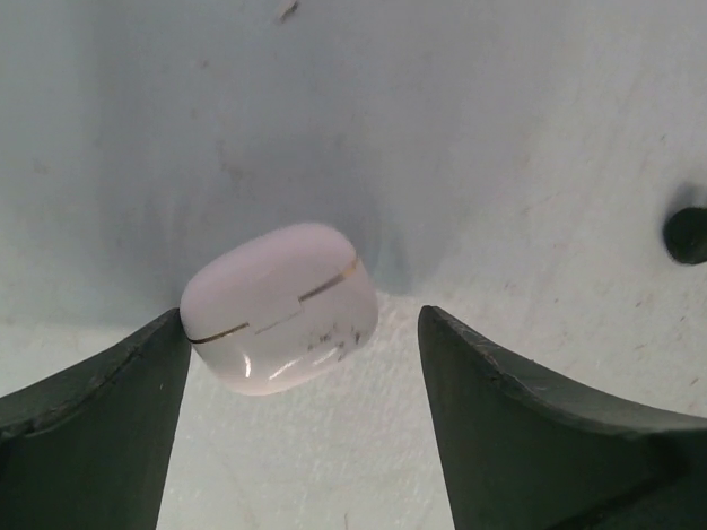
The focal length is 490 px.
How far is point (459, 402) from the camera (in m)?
0.109
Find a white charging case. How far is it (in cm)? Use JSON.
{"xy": [277, 303], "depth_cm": 13.5}
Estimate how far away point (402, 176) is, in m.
0.144
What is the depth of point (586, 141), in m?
0.147
